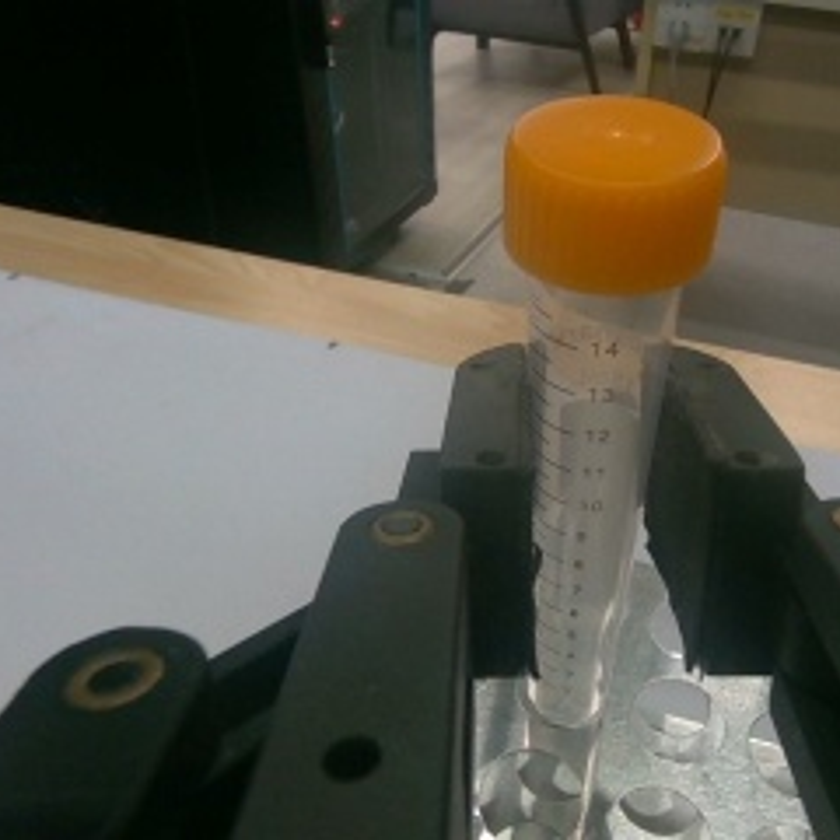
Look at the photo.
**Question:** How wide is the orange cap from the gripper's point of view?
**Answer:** Maybe 0.019 m.

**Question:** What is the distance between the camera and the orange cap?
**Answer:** 0.062 m.

